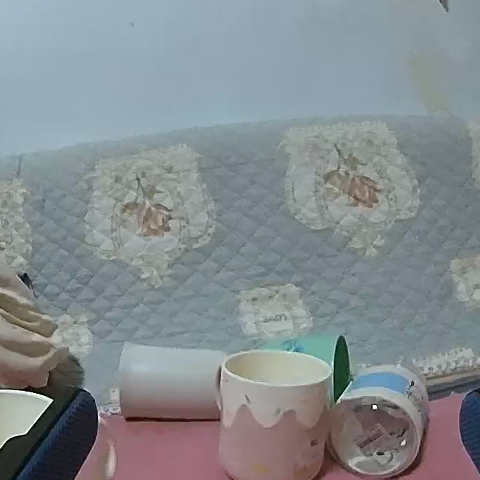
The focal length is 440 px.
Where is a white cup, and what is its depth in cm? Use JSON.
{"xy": [273, 394], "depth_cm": 28.0}
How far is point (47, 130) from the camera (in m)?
0.67
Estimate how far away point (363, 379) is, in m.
0.36
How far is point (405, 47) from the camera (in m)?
0.68
